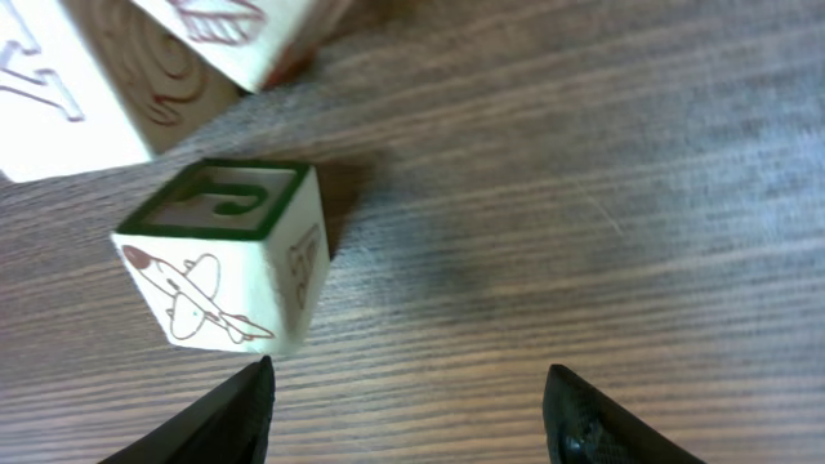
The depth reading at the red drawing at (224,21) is 4.9 cm.
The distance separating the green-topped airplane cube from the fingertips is 5.1 cm.
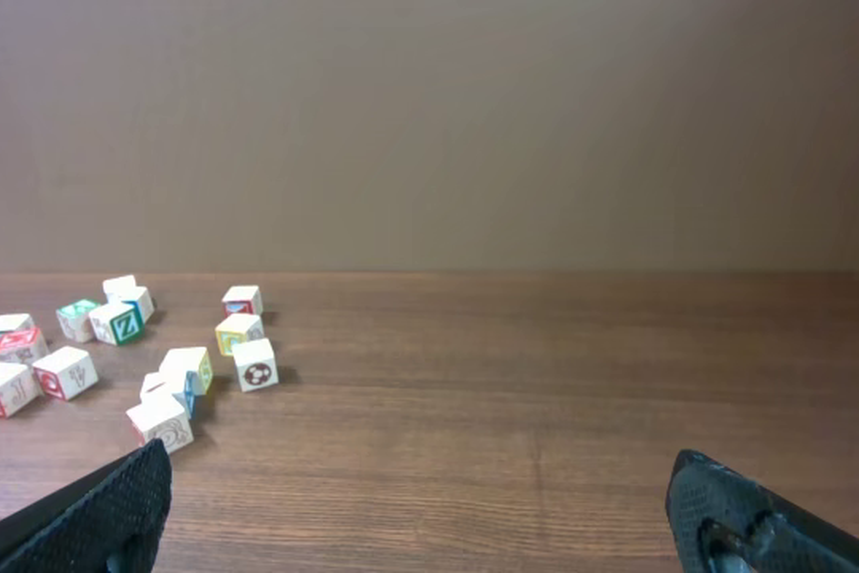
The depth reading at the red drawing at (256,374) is 42.5 cm.
